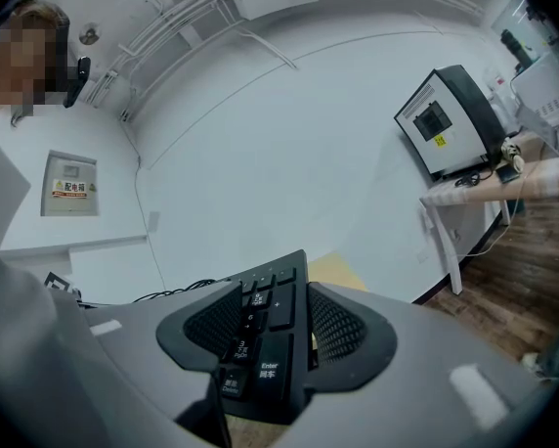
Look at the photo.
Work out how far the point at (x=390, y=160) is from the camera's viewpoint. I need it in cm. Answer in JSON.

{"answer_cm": 27.6}

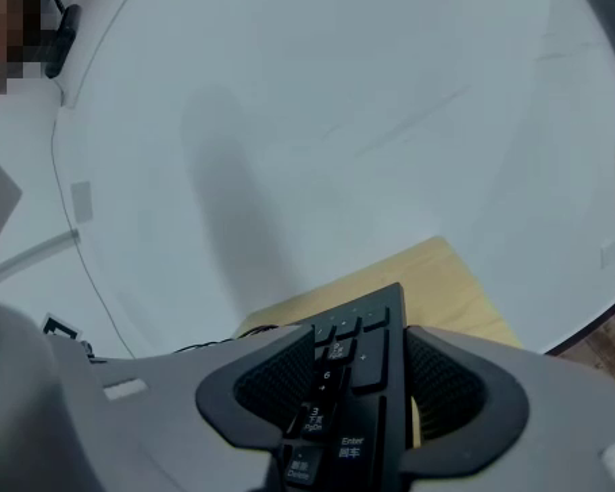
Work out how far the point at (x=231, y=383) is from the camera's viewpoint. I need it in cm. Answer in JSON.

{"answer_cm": 6.2}

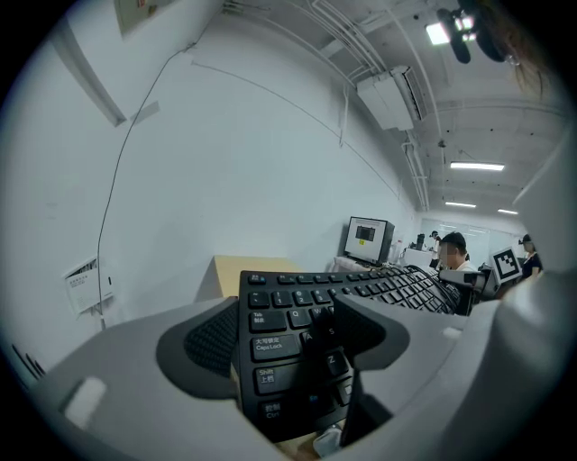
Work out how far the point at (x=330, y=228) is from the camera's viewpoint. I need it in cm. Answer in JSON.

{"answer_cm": 45.9}

